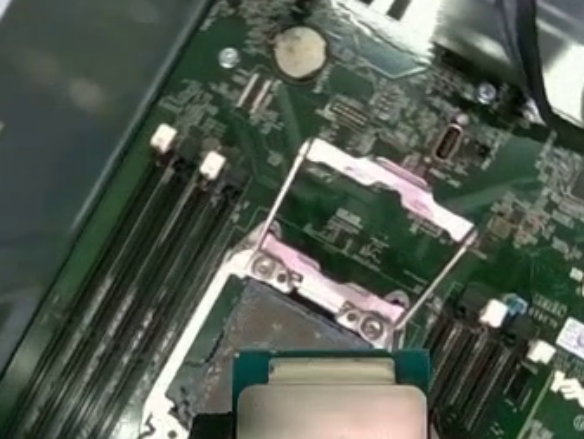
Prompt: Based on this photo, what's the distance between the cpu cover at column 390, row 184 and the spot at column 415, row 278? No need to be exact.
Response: 4 centimetres or so.

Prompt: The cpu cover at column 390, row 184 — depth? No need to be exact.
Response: I'd estimate 27 centimetres.

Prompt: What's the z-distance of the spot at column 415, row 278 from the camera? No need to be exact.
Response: 27 centimetres or so.

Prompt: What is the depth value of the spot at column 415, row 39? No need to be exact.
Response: Looks like 27 centimetres.

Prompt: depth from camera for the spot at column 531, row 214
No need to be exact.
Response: Depth: 27 centimetres.

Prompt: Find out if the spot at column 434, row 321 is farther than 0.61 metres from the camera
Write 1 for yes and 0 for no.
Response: 0

